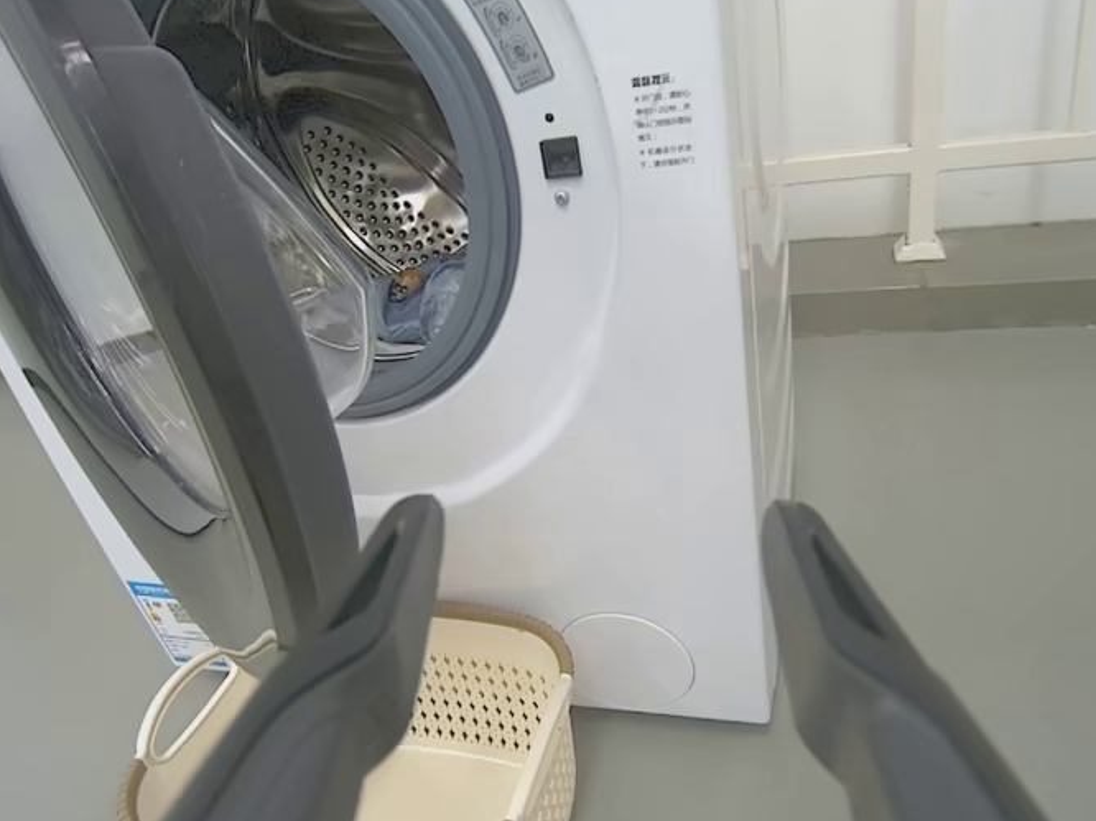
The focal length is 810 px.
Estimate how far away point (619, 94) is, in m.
0.401
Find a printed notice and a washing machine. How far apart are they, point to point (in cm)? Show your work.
Printed notice: pixel (662, 96), depth ≈ 39.7 cm
Washing machine: pixel (310, 66), depth ≈ 76.6 cm
Gap across the image ≈ 33.4 cm
Depth gap = 76.6 - 39.7 = 36.9 cm
Distance = sqrt(gap across the image^2 + depth gap^2) = sqrt(33.4^2 + 36.9^2) = 49.8 cm
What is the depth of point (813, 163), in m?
1.094
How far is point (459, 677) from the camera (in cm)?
62.0
